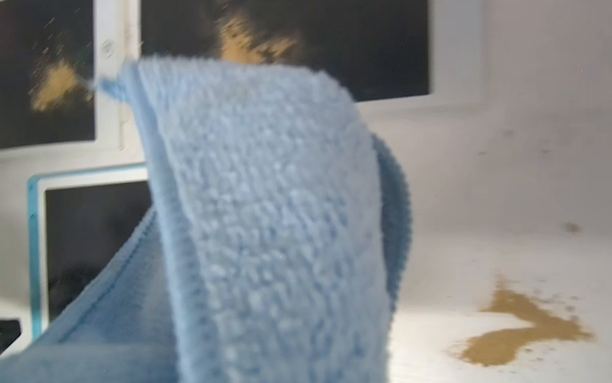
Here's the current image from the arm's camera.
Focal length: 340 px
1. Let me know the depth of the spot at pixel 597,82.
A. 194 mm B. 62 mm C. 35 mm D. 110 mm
A
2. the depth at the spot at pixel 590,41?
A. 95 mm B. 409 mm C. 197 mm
C
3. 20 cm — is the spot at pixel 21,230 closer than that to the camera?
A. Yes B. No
B
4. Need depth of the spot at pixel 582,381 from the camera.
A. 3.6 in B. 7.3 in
B
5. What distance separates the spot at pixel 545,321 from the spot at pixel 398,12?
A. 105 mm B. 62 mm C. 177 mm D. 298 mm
C
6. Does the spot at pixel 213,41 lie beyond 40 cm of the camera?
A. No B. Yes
A
